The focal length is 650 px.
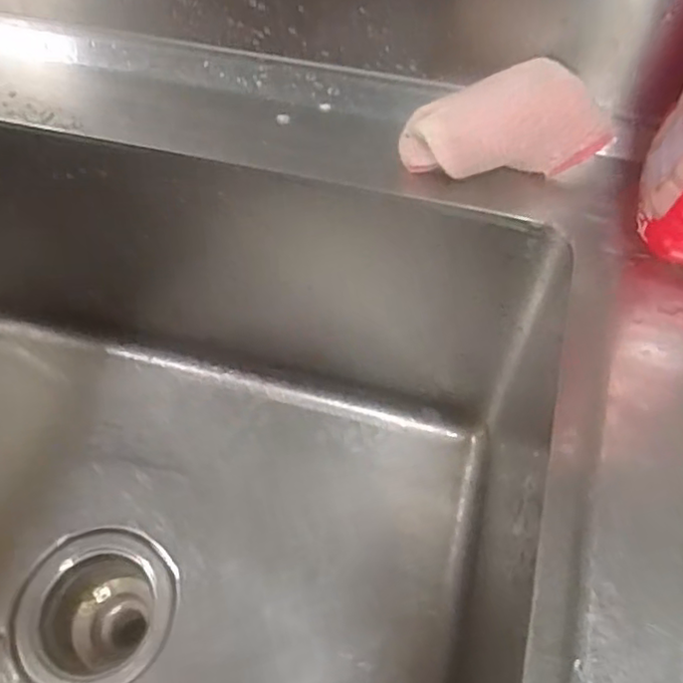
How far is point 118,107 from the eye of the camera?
369mm

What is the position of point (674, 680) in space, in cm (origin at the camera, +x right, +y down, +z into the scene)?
(10.8, 11.0, 21.2)

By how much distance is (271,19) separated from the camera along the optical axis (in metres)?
0.356

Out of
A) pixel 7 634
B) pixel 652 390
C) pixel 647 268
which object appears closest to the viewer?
pixel 652 390

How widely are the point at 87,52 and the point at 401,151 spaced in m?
0.208

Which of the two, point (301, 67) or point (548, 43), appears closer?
point (548, 43)

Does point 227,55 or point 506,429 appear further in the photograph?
point 506,429

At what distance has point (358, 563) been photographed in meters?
0.478

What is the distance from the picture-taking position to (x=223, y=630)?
1.514 feet

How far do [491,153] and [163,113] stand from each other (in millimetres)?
182

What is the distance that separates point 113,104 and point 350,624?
36.8cm

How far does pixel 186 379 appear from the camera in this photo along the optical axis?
0.550m

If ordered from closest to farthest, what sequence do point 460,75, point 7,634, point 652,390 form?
point 652,390 < point 460,75 < point 7,634

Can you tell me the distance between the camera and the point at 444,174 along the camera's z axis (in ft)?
1.063

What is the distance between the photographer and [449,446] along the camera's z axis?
1.674 ft

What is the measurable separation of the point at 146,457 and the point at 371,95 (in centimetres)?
33.0

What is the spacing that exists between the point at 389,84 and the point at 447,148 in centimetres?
7.2

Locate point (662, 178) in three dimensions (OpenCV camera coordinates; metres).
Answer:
(0.137, -0.069, 0.279)

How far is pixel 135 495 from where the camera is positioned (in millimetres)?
508

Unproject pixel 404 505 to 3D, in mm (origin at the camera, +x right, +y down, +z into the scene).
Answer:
(48, 124, 495)

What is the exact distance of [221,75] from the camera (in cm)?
37.5

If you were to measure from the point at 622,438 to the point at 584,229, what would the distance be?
11.6 cm

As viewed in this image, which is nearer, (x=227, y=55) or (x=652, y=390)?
(x=652, y=390)
